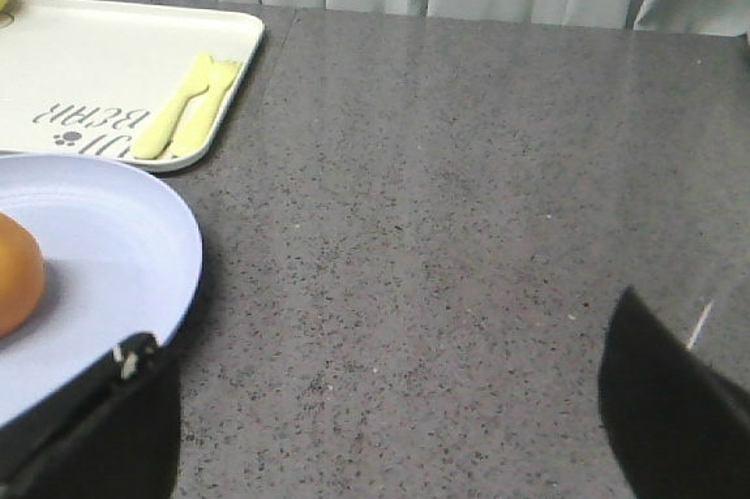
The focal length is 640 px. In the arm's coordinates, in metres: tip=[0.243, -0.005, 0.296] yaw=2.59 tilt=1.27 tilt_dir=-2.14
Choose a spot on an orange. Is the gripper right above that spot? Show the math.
Orange: at (0, 257)
Where the gripper would land: below the picture
Gap right in the picture ≈ -0.186 m
Gap up in the picture ≈ 0.164 m
Picture right, in the arm's axes = (cos(yaw), sin(yaw)) = (cos(2.59), sin(2.59)) = (-0.852, 0.524)
Picture up, in the arm's axes = (-sin(yaw), cos(yaw)) = (-0.524, -0.852)
Move = gap right × picture right + gap up × picture up = -0.186 × (-0.852, 0.524) + 0.164 × (-0.524, -0.852) = (0.073, -0.237) m
Target = tip + move = (0.243, -0.005) + (0.073, -0.237) = (0.316, -0.242) m
Length of the move = √(0.073² + (-0.237)²) = 0.248 m
Lined up (within 0.02 m)? 0.248 ≥ 0.02, so no
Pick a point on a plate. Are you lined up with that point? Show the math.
Plate: at (119, 239)
Where the gripper would land: below the picture
Gap right in the picture ≈ -0.158 m
Gap up in the picture ≈ 0.230 m
Picture right, in the arm's axes = (cos(yaw), sin(yaw)) = (cos(2.59), sin(2.59)) = (-0.852, 0.524)
Picture up, in the arm's axes = (-sin(yaw), cos(yaw)) = (-0.524, -0.852)
Move = gap right × picture right + gap up × picture up = -0.158 × (-0.852, 0.524) + 0.230 × (-0.524, -0.852) = (0.014, -0.279) m
Target = tip + move = (0.243, -0.005) + (0.014, -0.279) = (0.257, -0.284) m
Length of the move = √(0.014² + (-0.279)²) = 0.279 m
Lined up (within 0.02 m)? 0.279 ≥ 0.02, so no
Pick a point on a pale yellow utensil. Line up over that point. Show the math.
Pale yellow utensil: at (154, 140)
Where the gripper would land: below the picture
Gap right in the picture ≈ -0.164 m
Gap up in the picture ≈ 0.338 m
Picture right, in the arm's axes = (cos(yaw), sin(yaw)) = (cos(2.59), sin(2.59)) = (-0.852, 0.524)
Picture up, in the arm's axes = (-sin(yaw), cos(yaw)) = (-0.524, -0.852)
Move = gap right × picture right + gap up × picture up = -0.164 × (-0.852, 0.524) + 0.338 × (-0.524, -0.852) = (-0.037, -0.374) m
Target = tip + move = (0.243, -0.005) + (-0.037, -0.374) = (0.206, -0.379) m
Length of the move = √((-0.037)² + (-0.374)²) = 0.376 m
Lined up already (within 0.02 m)? 0.376 ≥ 0.02, so no
